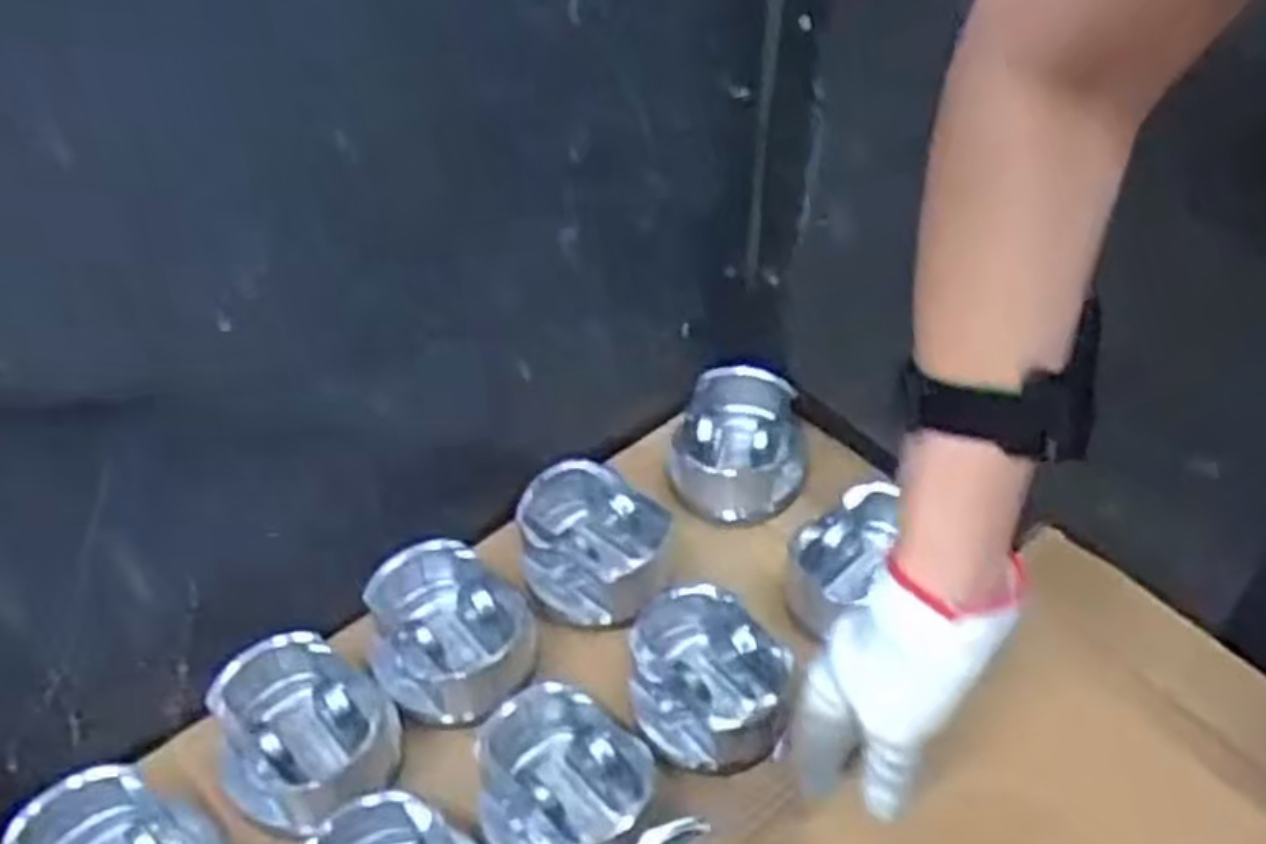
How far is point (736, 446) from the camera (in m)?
0.752
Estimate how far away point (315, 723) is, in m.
0.584
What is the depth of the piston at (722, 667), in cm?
66.4
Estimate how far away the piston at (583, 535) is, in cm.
71.9
